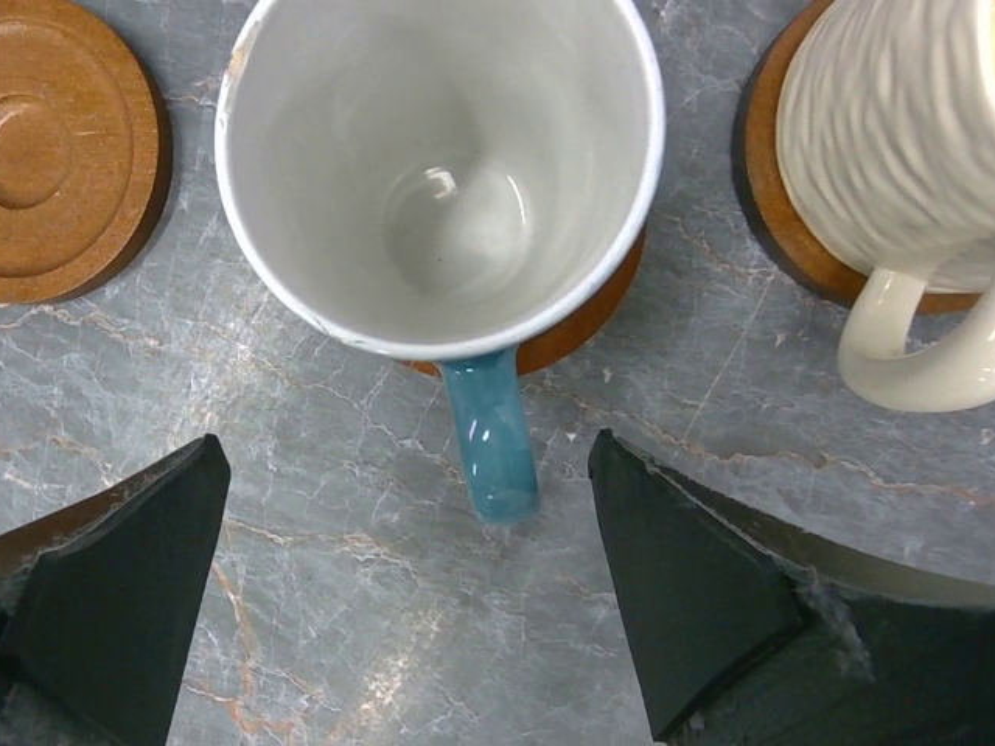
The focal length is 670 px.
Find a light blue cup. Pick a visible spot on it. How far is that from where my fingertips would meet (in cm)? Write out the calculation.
Where the fingertips would meet: at (407, 451), depth ≈ 15.0 cm
Light blue cup: at (443, 76), depth ≈ 16.4 cm
Forward = object depth - fingertip depth = 16.4 - 15.0 = 1.4 cm
Right of the fingertips ≈ 0.9 cm
Down from the fingertips ≈ -9.0 cm
Total distance = √(forward² + right² + down²) = √(1.4² + 0.9² + (-9.0)²) = 9.2 cm
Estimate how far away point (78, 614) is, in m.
0.084
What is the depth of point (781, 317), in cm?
22.2
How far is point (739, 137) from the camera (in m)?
0.214
